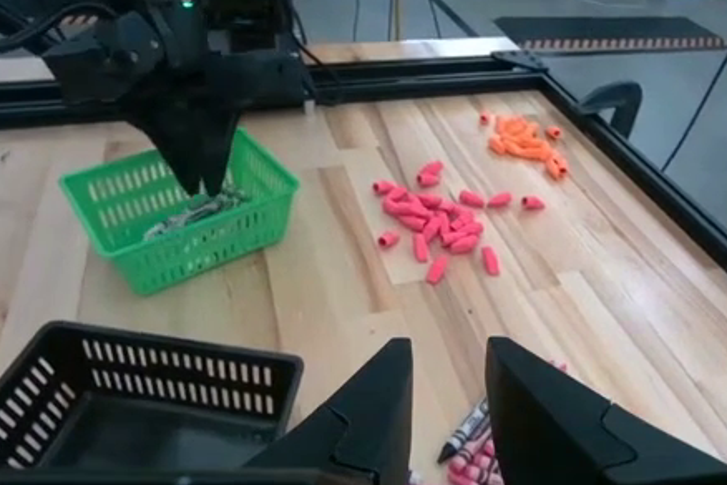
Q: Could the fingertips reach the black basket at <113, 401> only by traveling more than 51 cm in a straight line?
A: Nope.
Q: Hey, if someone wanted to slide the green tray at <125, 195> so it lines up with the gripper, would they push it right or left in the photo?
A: Right.
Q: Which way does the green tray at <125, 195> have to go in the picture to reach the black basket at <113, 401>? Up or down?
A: Down.
